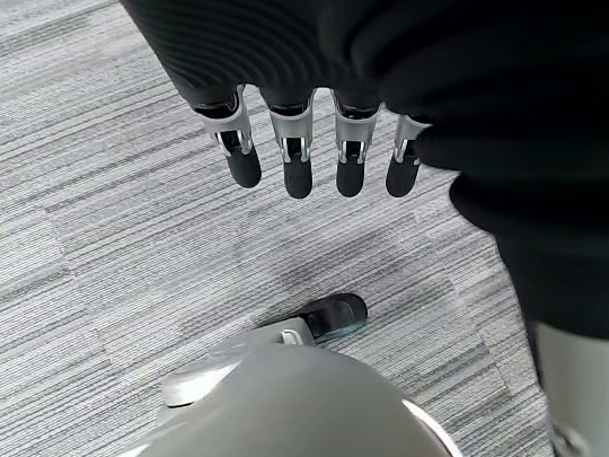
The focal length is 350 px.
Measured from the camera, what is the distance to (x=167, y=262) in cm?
54.0

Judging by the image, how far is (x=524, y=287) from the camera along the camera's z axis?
0.068 m

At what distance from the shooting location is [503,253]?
0.069 m

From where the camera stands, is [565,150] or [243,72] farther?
[243,72]

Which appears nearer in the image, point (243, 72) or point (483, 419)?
point (243, 72)

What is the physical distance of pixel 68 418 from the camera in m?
0.490

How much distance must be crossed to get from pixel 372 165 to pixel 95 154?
436mm

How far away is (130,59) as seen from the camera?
60.6 cm

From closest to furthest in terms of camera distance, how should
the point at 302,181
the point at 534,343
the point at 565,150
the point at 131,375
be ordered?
the point at 565,150, the point at 534,343, the point at 302,181, the point at 131,375

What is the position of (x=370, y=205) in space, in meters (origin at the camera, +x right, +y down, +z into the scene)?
(0.109, -0.036, 0.580)

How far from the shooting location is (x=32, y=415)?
1.602 ft

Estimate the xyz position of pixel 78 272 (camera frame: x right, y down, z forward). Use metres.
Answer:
(-0.333, 0.066, 0.533)

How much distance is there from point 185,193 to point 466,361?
51.0 cm

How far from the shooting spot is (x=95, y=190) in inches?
21.96

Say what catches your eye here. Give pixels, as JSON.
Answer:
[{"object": "carpet", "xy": [62, 194]}]

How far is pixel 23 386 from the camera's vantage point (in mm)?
497

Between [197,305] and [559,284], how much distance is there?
1.708 ft

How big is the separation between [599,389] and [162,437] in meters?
0.172
